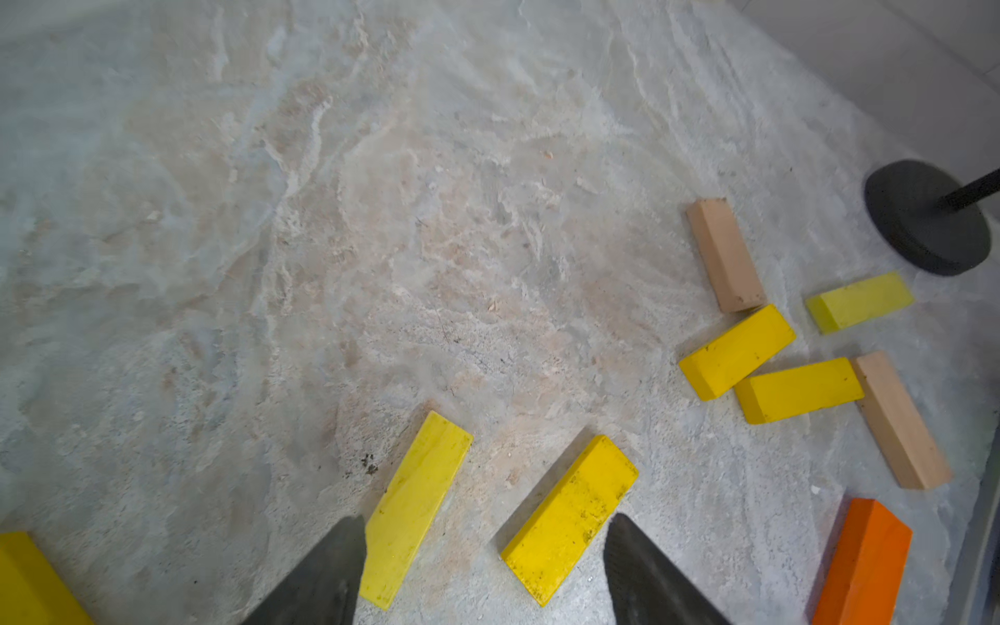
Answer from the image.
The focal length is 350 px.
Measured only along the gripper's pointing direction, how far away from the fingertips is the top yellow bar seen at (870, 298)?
approx. 20.2 centimeters

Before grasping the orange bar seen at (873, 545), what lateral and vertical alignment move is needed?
right 24.8 centimeters, down 12.8 centimeters

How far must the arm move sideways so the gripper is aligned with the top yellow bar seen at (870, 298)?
right 31.5 centimeters

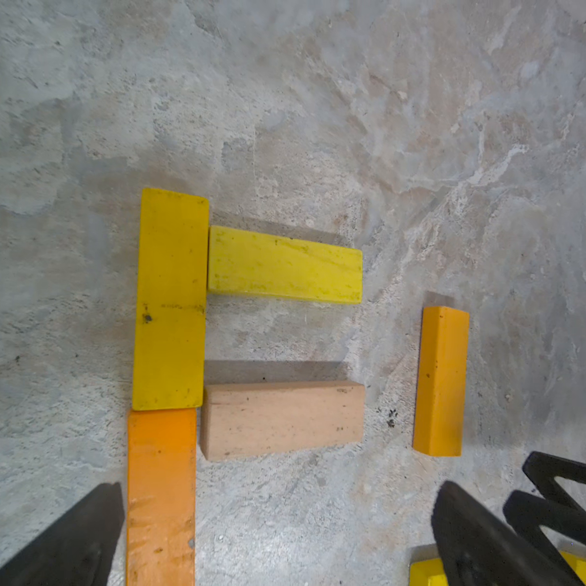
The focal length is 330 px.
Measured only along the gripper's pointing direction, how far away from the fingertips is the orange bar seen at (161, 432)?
approx. 3.8 centimeters

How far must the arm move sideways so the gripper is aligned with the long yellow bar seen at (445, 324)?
right 10.8 centimeters

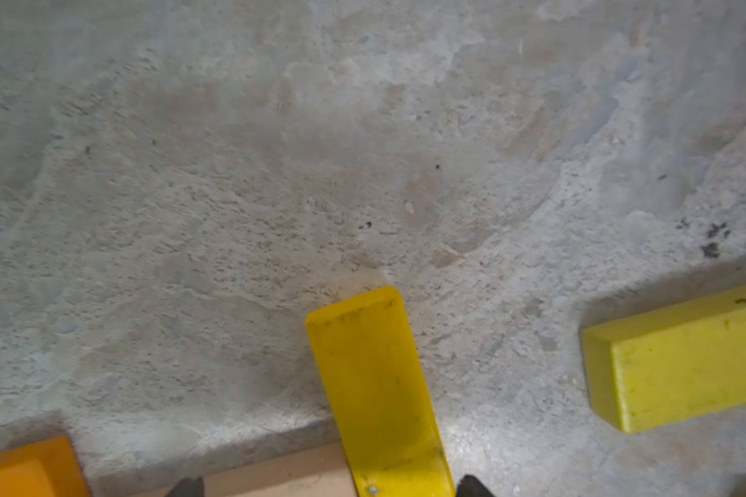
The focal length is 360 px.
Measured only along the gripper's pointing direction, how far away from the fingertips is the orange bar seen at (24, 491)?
approx. 1.0 centimeters

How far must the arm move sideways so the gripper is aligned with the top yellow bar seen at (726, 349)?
right 11.8 centimeters

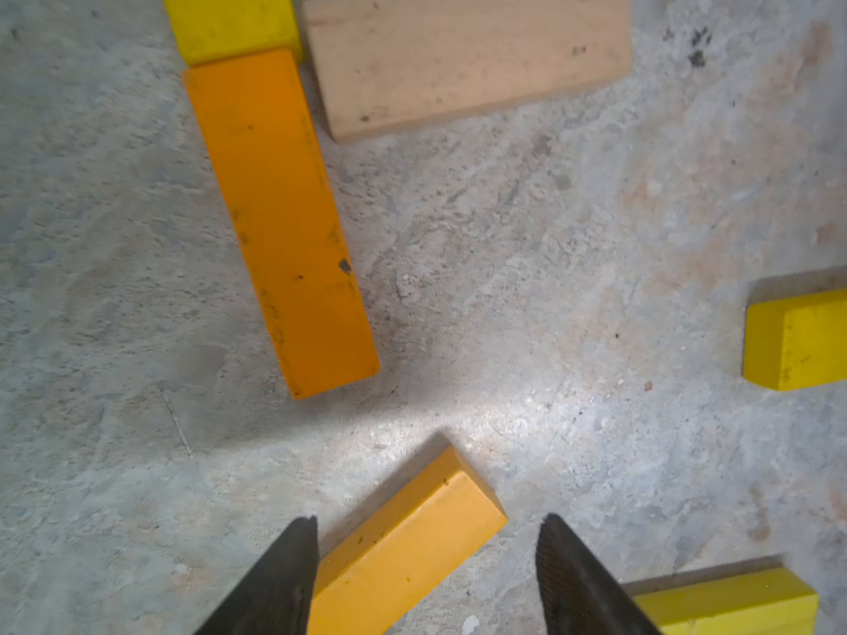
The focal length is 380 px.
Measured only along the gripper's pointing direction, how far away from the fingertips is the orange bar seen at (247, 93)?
approx. 4.8 centimeters

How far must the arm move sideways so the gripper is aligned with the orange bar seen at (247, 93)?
left 4.7 centimeters

